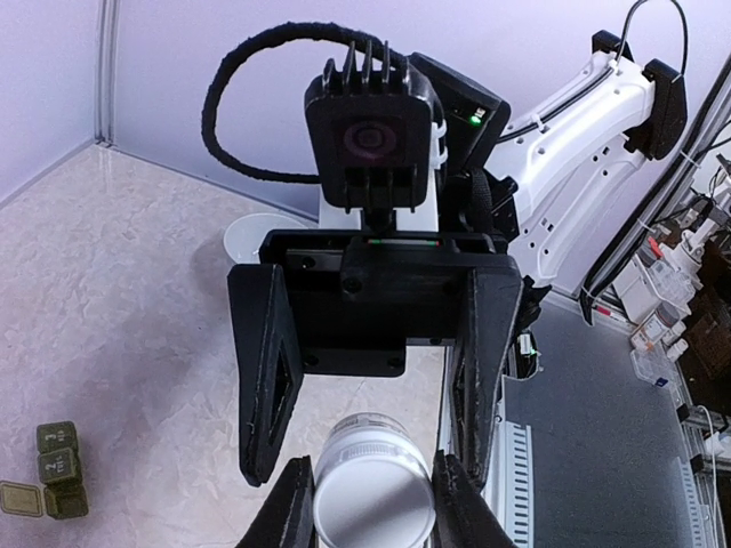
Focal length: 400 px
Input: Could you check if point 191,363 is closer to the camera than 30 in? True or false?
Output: true
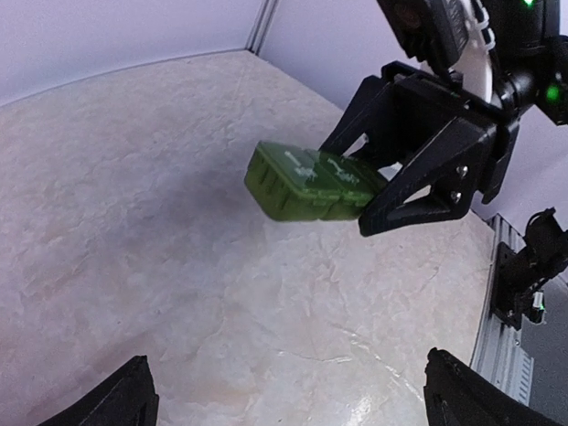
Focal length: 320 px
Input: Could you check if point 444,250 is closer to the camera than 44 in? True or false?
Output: true
